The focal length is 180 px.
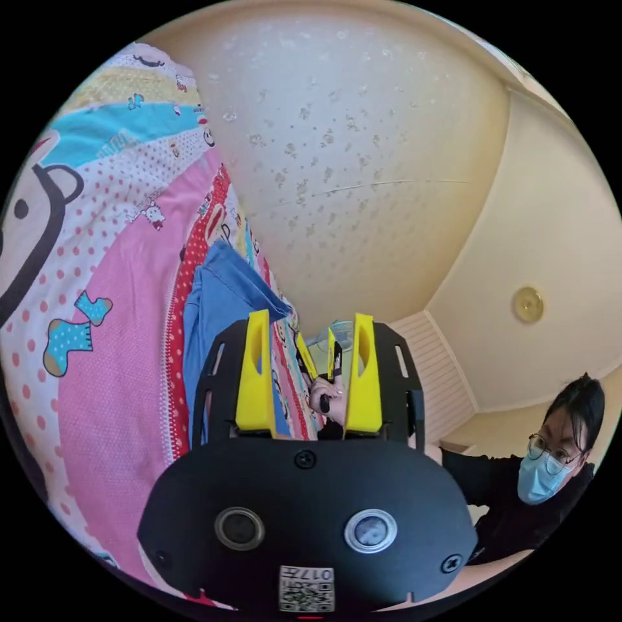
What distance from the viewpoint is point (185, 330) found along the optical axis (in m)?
0.252

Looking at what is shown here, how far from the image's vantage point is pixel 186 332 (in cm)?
25.3

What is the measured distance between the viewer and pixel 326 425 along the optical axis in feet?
3.361

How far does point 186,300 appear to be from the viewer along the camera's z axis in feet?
0.908

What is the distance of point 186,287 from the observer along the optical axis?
28.2cm
